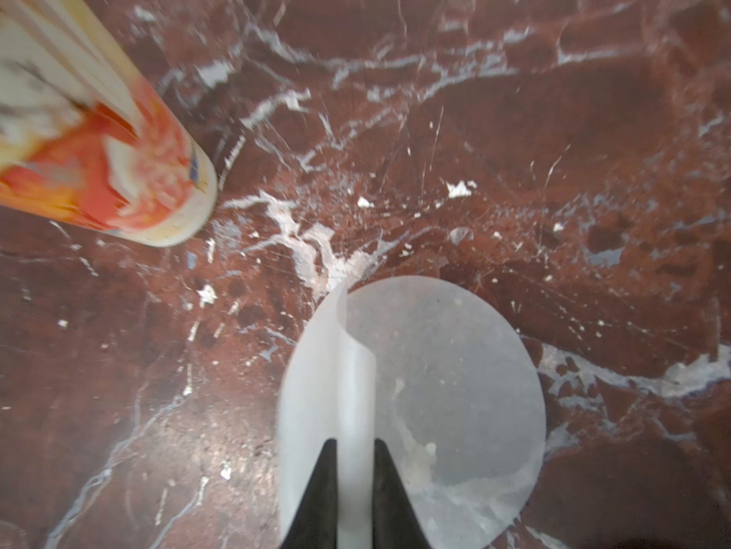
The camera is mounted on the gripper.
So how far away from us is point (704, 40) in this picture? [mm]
174 millimetres
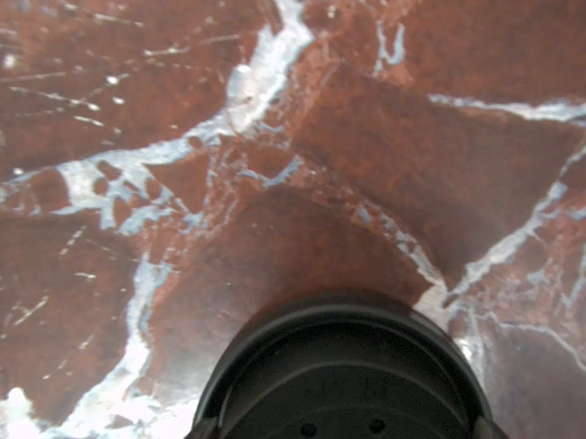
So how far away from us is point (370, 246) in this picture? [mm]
100 millimetres
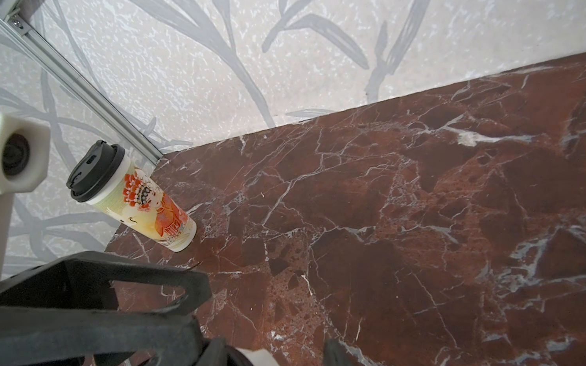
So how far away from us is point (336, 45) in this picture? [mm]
424 millimetres
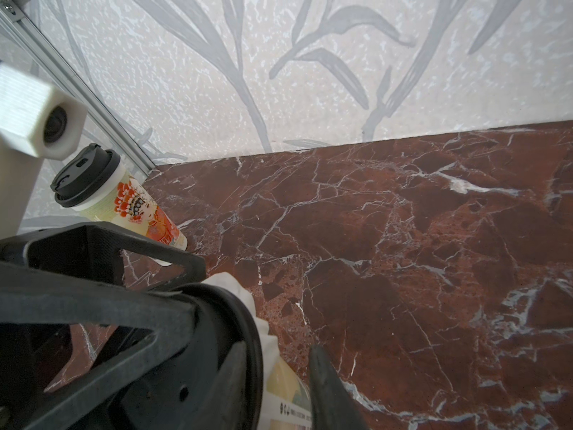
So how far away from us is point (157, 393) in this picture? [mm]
99 millimetres
